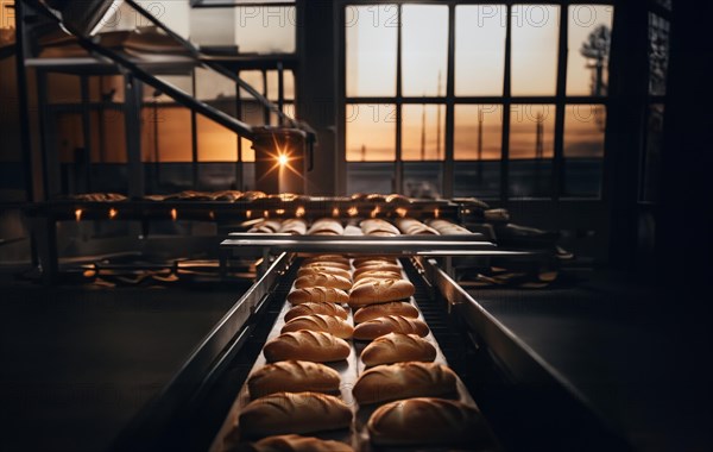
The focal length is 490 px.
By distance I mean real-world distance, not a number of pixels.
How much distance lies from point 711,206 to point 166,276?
6466 millimetres

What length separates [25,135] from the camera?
437cm

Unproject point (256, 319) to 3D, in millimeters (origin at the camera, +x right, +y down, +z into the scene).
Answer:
(-396, 368, 1952)

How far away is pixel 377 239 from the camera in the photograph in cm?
206

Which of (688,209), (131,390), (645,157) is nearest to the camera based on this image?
(131,390)

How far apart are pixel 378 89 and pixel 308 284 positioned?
581cm

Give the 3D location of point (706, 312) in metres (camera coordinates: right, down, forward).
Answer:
(3.58, 0.88, 5.06)

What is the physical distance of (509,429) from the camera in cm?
130

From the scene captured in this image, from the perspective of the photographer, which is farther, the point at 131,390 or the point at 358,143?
the point at 358,143

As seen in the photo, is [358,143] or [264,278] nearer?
[264,278]

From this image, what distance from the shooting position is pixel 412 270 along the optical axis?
9.59 feet

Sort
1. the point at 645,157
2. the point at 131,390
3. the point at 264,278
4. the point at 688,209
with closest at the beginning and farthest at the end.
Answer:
the point at 264,278 < the point at 131,390 < the point at 688,209 < the point at 645,157

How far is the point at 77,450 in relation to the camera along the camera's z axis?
7.47 feet

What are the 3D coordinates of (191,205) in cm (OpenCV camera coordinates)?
(-131, -17, 393)

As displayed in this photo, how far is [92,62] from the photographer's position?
755cm

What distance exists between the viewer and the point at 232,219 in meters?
4.18

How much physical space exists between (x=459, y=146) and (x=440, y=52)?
1443 millimetres

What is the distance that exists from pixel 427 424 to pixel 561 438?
1.05 ft

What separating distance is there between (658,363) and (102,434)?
142 inches

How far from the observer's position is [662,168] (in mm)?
6547

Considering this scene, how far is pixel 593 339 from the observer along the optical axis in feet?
13.5

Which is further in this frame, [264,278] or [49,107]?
[49,107]

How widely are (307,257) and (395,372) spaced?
173 cm
